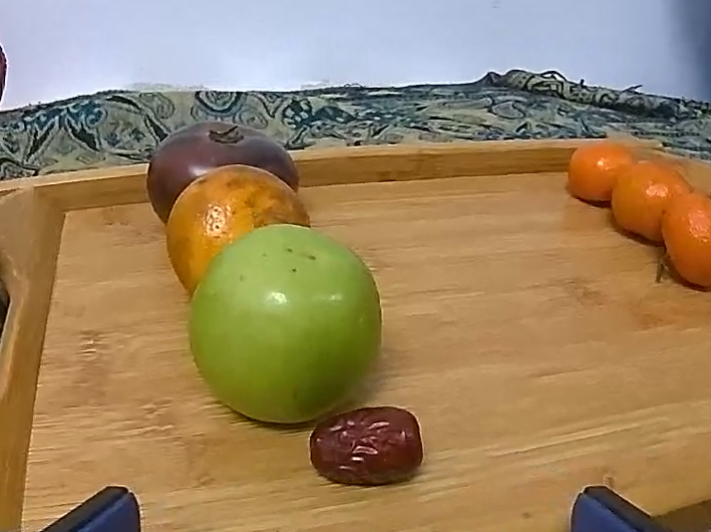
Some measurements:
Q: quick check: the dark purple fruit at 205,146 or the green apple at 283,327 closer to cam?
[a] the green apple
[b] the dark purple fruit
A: a
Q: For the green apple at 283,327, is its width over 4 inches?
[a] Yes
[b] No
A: b
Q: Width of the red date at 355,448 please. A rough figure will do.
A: 1 inch.
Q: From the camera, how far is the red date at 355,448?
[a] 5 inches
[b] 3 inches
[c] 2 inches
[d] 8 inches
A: d
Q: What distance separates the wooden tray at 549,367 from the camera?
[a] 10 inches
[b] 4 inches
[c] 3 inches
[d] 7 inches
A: a
